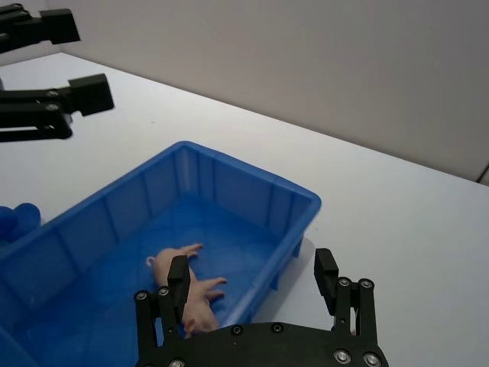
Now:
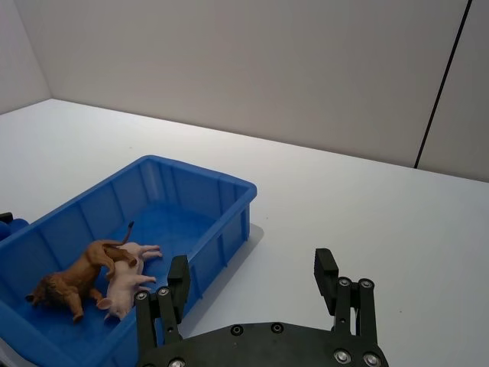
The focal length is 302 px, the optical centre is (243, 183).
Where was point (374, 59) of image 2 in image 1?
[462, 52]
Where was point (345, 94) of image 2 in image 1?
[413, 90]
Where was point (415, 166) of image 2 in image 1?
[478, 180]
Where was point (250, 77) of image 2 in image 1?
[301, 56]
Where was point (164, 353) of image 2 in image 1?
on the gripper
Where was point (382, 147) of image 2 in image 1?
[443, 155]
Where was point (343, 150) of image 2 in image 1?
[395, 152]
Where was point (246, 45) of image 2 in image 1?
[302, 17]
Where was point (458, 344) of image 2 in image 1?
out of view
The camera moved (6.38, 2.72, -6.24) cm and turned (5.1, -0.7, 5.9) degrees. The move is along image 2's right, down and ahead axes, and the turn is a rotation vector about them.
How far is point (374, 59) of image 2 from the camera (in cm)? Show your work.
In image 1: (462, 52)
Lens distortion: small
Corrected for the turn = (462, 52) rotated by (-5.1, 0.7, -5.9) degrees = (447, 61)
Disparity in x = 447 - 374 = 73 px
Pixels from centre = 447 - 243 = 204 px
Depth = (focal length * move right - pixels from centre * move ahead) / disparity = (302 * 6.38 - 204 * (-6.24)) / 73 = (1926.76 - (-1272.96)) / 73 = 3199.72 / 73 = 43.8 cm
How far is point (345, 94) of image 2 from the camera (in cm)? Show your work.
In image 1: (413, 90)
Lens distortion: small
Corrected for the turn = (413, 90) rotated by (-5.1, 0.7, -5.9) degrees = (405, 101)
Disparity in x = 405 - 345 = 60 px
Pixels from centre = 405 - 243 = 162 px
Depth = (focal length * move right - pixels from centre * move ahead) / disparity = (302 * 6.38 - 162 * (-6.24)) / 60 = (1926.76 - (-1010.88)) / 60 = 2937.64 / 60 = 49.0 cm
